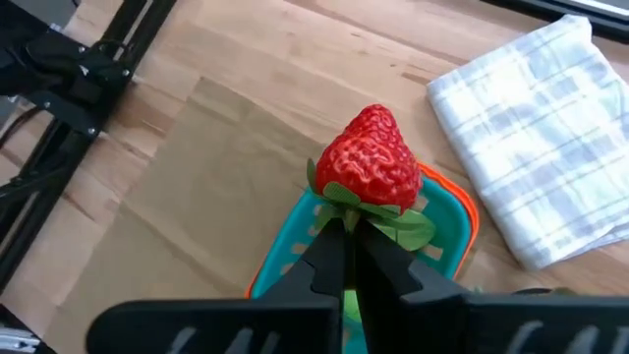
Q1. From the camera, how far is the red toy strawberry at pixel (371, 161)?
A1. 101 millimeters.

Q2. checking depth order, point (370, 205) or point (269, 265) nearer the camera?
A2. Point (370, 205).

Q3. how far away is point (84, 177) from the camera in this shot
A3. 523 millimeters.

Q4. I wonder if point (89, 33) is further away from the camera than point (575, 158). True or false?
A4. True.

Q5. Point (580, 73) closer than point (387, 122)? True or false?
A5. False.

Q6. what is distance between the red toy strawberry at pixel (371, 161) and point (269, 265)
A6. 257 millimeters.

